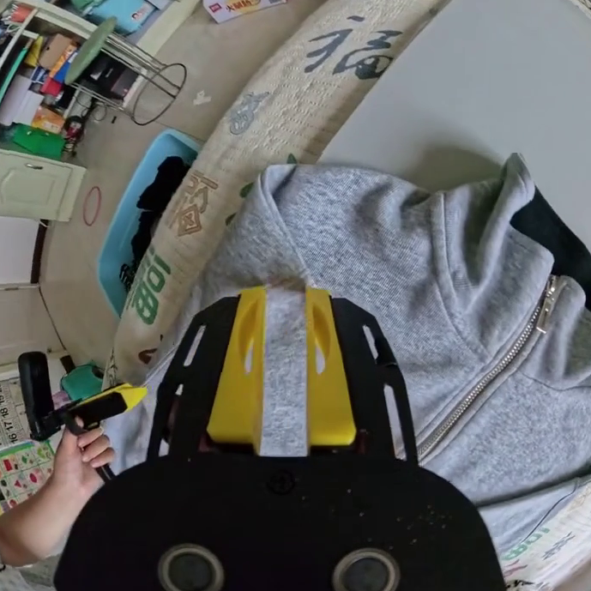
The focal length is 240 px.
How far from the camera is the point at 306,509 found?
40 millimetres

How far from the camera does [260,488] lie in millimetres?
43

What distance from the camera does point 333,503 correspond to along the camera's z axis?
4.1 cm

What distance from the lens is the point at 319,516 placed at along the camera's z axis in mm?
38

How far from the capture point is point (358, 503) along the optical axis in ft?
0.134

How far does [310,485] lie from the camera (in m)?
0.045

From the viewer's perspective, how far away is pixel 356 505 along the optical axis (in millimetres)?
40

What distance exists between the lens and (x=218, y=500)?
0.131 feet
